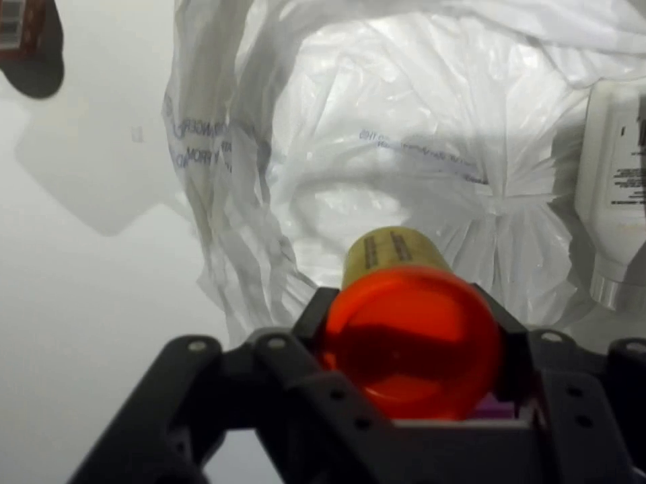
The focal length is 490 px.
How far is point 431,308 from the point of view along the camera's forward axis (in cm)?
14.0

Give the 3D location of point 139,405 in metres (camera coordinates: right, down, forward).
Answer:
(-0.037, 0.033, 0.097)

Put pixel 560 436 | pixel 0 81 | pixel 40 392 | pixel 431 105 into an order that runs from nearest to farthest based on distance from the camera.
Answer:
pixel 560 436, pixel 431 105, pixel 0 81, pixel 40 392

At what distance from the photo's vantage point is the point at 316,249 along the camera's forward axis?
12.18 inches

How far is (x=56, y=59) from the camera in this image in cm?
29.5

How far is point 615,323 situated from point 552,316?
0.106ft

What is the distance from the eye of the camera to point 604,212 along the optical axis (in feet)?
0.797

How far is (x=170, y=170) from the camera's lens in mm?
313

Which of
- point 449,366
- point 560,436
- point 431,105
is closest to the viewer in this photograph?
point 560,436

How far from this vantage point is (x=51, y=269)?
14.51 inches

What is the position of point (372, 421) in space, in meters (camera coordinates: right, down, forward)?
(0.009, 0.032, 0.088)

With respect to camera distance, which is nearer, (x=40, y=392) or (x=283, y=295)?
(x=283, y=295)

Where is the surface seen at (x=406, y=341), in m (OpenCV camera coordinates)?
(0.024, 0.029, 0.141)

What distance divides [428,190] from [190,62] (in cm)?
14.2

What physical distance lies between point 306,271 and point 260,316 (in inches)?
1.79

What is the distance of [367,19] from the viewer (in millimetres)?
251

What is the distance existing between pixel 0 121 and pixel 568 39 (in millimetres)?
341

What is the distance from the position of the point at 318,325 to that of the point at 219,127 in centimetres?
17.7

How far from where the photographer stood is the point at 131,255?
0.349 meters

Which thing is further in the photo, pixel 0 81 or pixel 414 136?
pixel 0 81

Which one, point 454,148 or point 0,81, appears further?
point 0,81

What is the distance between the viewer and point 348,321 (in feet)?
0.460

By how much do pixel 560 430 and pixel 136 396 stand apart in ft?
0.264
